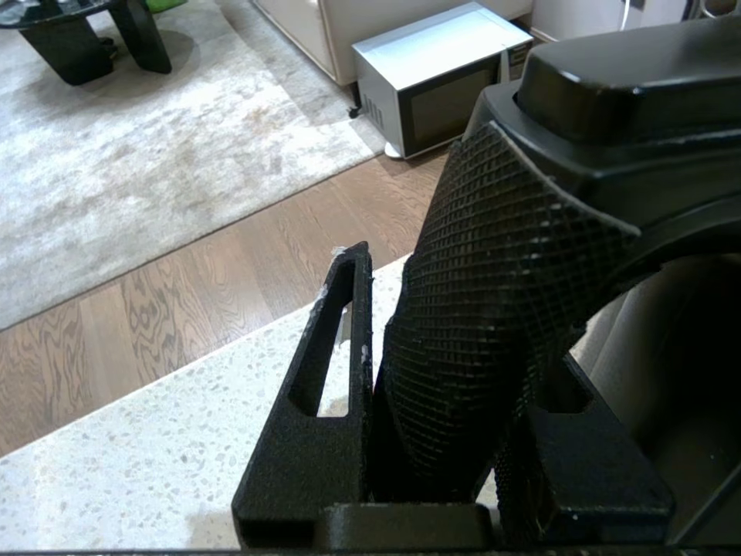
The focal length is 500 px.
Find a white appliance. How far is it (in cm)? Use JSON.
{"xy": [428, 64], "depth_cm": 152.8}
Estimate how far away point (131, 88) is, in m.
2.35
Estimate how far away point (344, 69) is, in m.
1.73
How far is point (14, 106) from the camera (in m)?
2.40
